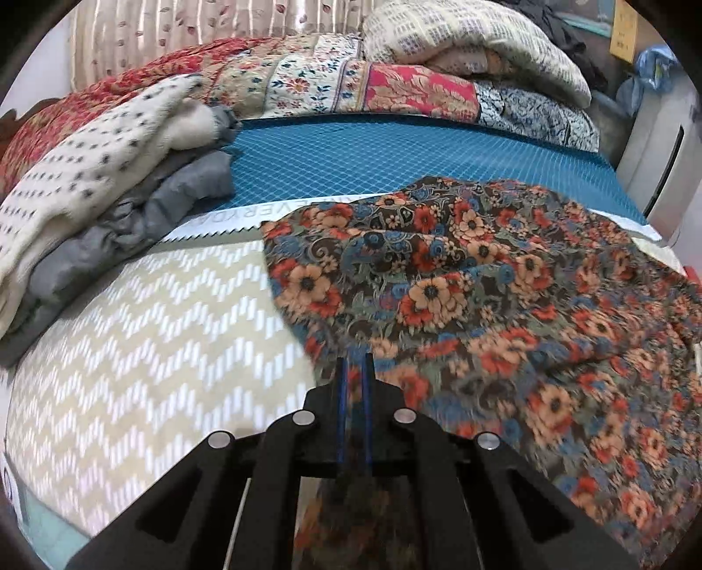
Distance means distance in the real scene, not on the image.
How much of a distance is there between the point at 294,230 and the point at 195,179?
14.4 cm

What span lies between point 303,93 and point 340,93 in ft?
0.215

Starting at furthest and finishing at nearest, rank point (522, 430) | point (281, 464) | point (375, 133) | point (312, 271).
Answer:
point (375, 133) > point (312, 271) > point (522, 430) > point (281, 464)

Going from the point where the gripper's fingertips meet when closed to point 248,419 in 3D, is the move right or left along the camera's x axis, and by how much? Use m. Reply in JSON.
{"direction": "left", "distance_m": 0.059}

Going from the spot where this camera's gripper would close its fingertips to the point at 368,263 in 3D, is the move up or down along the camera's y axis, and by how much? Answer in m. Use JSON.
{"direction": "up", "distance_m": 0.056}

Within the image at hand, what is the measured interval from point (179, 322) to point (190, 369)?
4.3 cm

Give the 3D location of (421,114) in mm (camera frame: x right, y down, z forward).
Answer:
(132, -338, 408)

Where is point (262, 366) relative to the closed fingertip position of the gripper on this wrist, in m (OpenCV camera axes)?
(-0.055, 0.010, 0.029)

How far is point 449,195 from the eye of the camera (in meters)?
0.221

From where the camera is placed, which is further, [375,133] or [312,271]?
[375,133]

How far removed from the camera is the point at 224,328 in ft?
0.577

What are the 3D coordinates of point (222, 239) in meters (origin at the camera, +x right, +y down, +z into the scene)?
(-0.121, -0.054, 0.233)

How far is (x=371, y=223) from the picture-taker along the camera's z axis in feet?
0.654

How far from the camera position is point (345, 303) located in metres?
0.175

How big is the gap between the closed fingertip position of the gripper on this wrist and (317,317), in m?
0.049

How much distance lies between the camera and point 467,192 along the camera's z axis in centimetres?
22.6

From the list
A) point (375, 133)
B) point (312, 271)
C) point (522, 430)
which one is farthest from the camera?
point (375, 133)

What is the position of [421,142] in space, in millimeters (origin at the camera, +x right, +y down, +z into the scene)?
(108, -231, 352)

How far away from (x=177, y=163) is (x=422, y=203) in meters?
0.248

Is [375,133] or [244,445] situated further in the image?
[375,133]

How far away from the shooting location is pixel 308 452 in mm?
67

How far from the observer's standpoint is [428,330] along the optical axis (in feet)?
0.544

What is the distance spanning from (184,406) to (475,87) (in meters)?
0.680

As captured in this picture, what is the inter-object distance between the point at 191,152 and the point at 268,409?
0.263 metres

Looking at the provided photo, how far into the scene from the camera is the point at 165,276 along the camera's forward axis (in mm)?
203

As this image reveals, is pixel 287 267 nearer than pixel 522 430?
No

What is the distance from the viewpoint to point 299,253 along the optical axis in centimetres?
18.0
